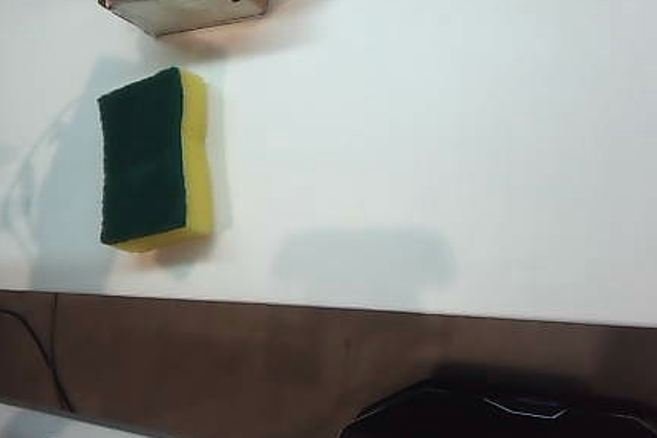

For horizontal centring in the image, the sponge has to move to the right.
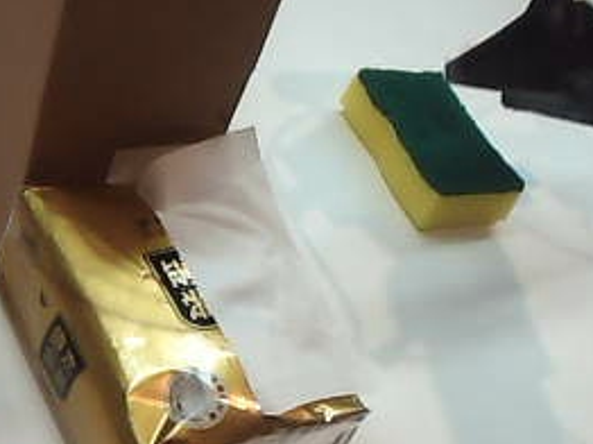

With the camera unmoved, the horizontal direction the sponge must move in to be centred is left.
